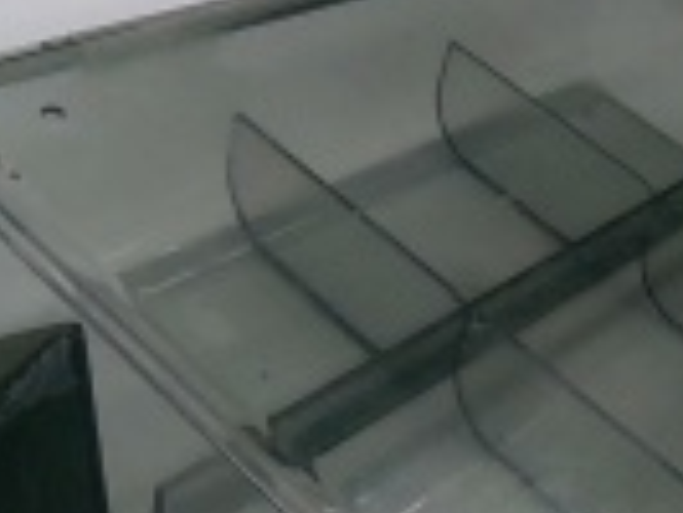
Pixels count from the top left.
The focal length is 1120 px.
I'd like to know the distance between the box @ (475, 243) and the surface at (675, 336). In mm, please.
47
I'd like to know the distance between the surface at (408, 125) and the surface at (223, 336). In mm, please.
76
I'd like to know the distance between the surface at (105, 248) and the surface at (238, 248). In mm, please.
26
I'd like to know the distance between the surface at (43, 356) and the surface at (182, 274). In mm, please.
124
